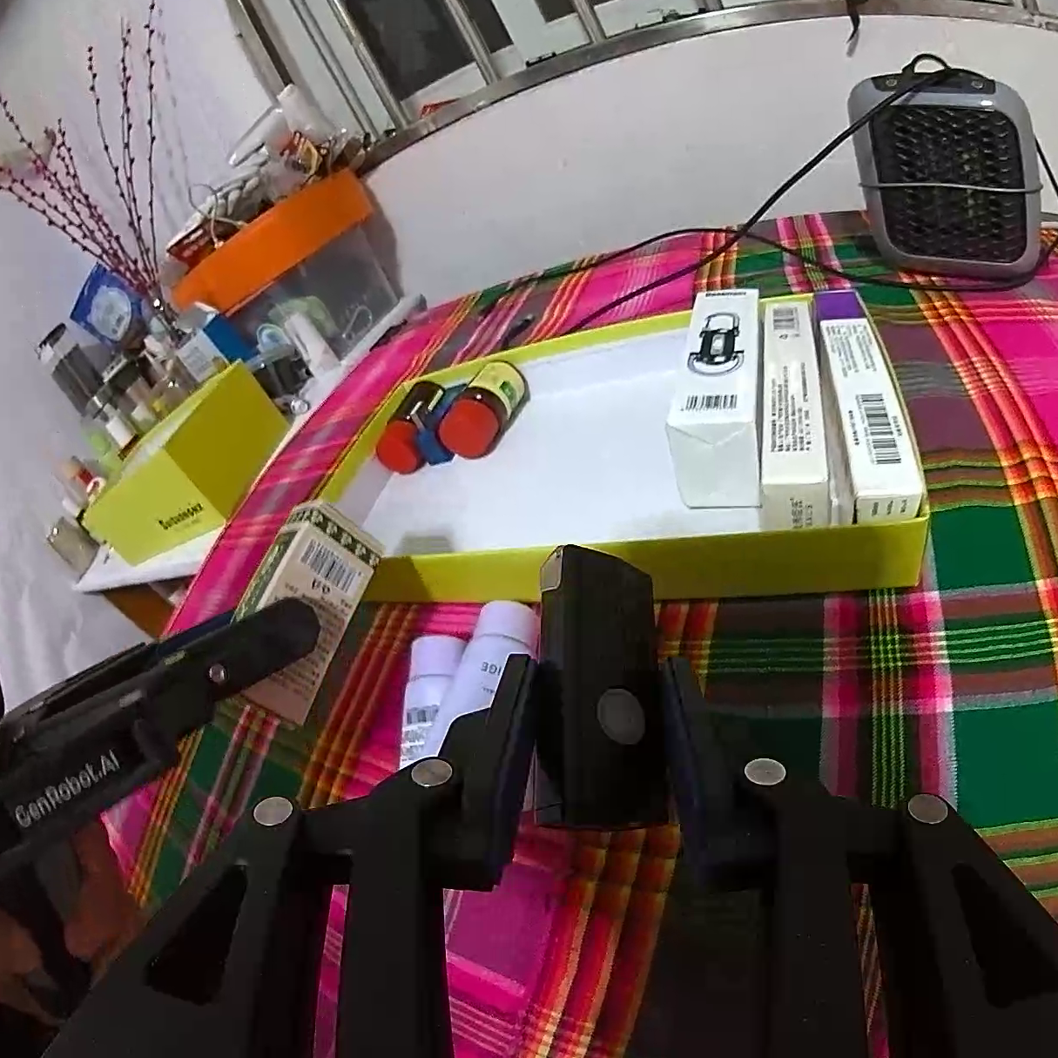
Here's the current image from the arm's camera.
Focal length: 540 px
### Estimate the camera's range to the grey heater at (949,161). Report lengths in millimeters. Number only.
206

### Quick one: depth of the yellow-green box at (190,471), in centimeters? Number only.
36.9

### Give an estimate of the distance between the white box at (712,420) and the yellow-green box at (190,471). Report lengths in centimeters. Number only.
44.7

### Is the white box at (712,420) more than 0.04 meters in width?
No

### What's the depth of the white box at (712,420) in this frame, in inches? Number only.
6.8

